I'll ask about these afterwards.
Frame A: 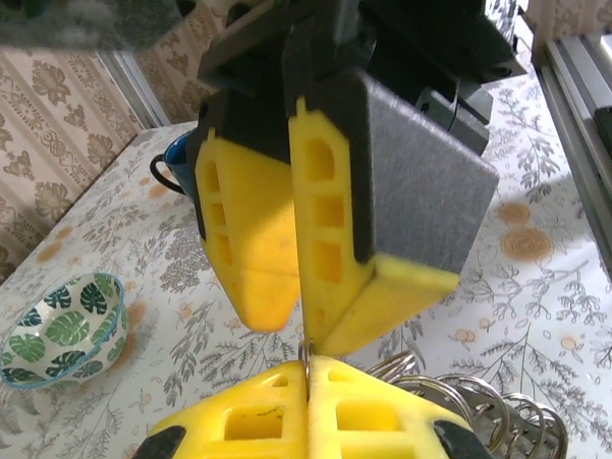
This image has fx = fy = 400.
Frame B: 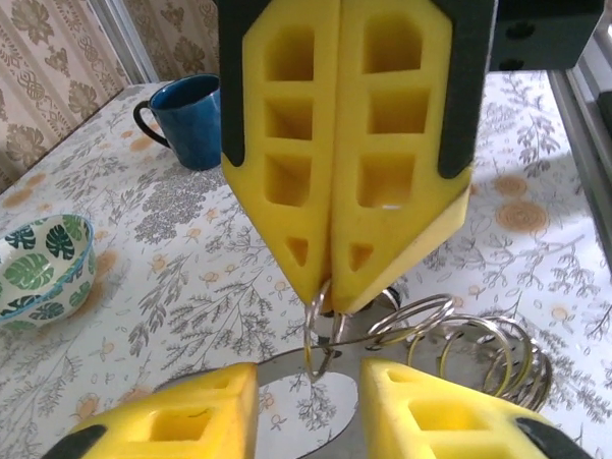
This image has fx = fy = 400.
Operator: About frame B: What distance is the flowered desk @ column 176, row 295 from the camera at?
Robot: 34.5 centimetres
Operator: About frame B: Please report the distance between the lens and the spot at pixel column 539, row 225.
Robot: 32.1 centimetres
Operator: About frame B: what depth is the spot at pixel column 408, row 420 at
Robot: 6.4 centimetres
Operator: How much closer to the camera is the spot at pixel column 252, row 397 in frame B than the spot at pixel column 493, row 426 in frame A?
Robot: 16.3 centimetres
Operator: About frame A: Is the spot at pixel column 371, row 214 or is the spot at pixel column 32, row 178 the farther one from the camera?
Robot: The spot at pixel column 32, row 178
